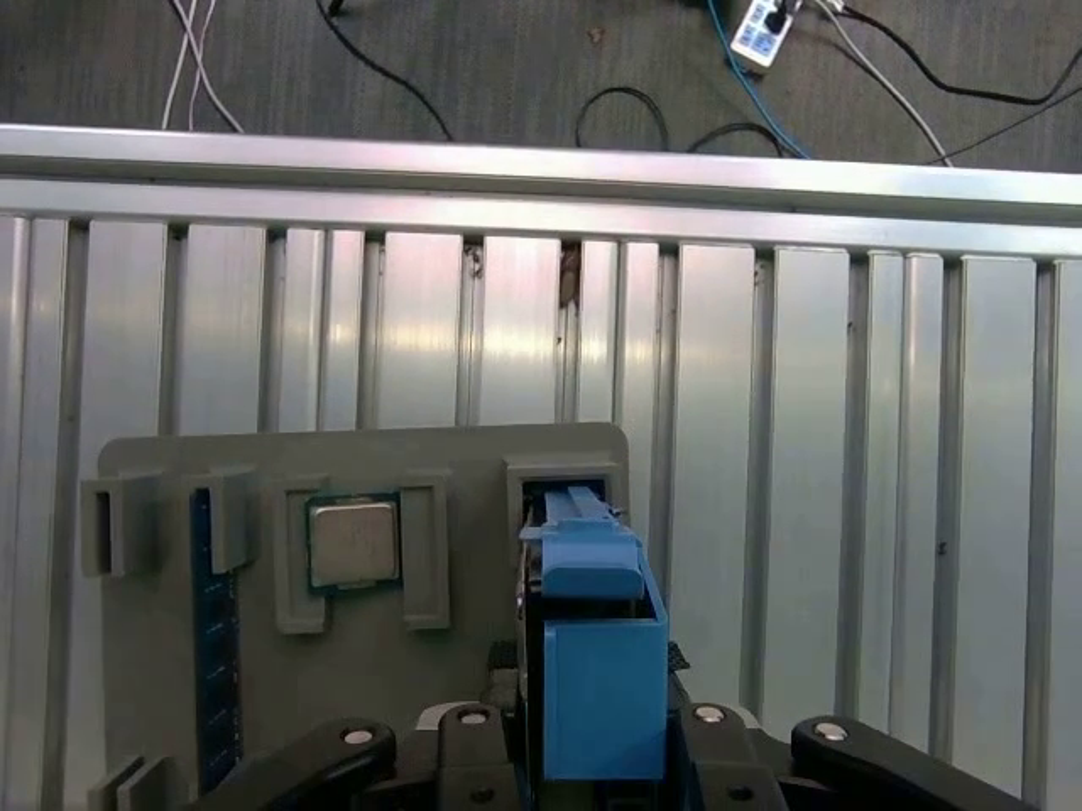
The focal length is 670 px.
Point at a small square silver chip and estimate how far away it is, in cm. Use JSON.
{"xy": [350, 531], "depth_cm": 25.1}
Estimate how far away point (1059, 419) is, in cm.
27.8
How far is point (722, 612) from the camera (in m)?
0.273
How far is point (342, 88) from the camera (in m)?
1.122
